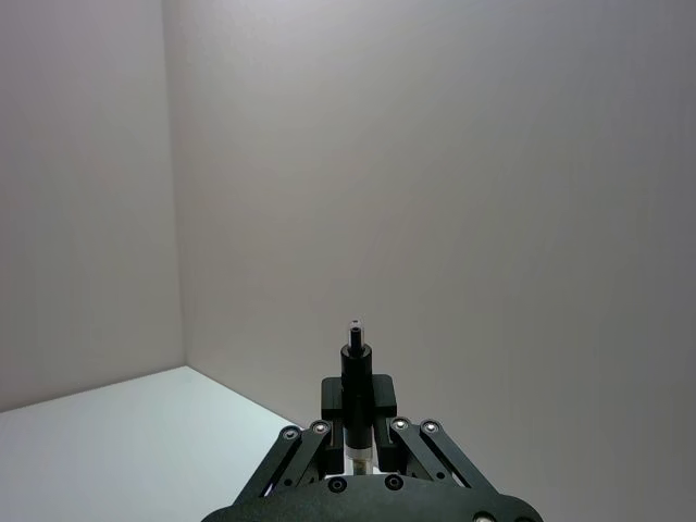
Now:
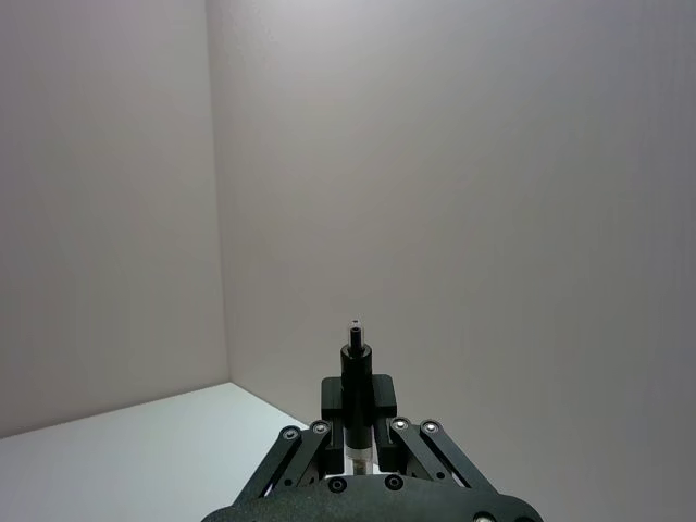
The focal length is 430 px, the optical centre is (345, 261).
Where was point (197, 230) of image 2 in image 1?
[154, 214]
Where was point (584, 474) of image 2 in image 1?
[516, 450]
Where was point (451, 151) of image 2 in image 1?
[409, 154]
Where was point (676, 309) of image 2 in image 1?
[598, 308]
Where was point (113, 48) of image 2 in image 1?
[62, 20]
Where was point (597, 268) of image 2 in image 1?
[535, 270]
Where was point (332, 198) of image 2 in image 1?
[293, 190]
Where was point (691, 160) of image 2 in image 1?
[614, 180]
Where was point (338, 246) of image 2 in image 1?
[299, 237]
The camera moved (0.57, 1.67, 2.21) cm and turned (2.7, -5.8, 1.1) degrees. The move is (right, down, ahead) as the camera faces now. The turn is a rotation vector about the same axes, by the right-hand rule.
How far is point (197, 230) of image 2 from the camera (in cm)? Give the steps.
In image 1: (154, 214)
Lens distortion: small
Corrected for the turn = (154, 214) rotated by (-2.7, 5.8, -1.1) degrees = (204, 239)
Disparity in y = 239 - 230 = 9 px, too small to triangulate
Depth ≈ 88.1 cm
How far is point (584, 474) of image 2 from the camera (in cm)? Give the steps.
In image 1: (516, 450)
Lens distortion: small
Corrected for the turn = (516, 450) rotated by (-2.7, 5.8, -1.1) degrees = (578, 481)
Disparity in y = 481 - 474 = 7 px, too small to triangulate
Depth ≈ 37.9 cm
